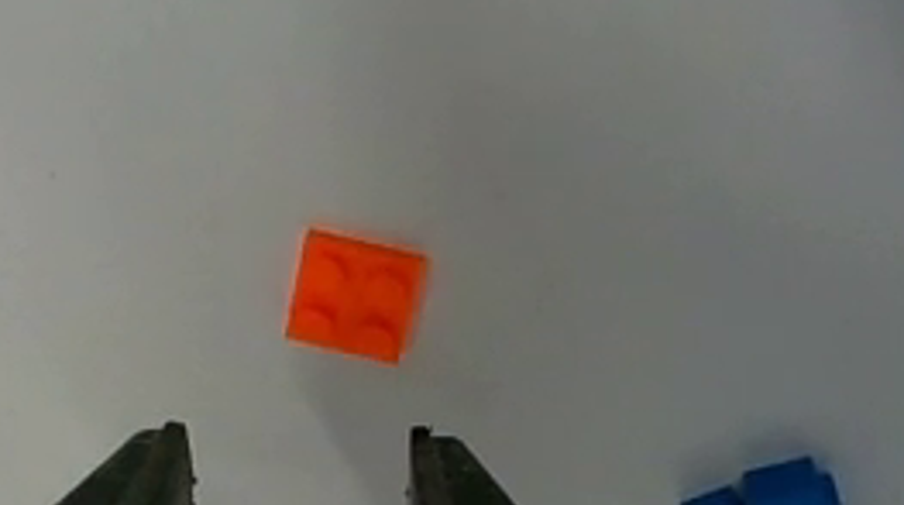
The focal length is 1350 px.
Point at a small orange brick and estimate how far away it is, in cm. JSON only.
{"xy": [355, 300], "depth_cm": 17.8}
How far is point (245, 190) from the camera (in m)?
0.173
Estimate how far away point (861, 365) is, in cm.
17.3
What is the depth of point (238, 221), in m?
0.176
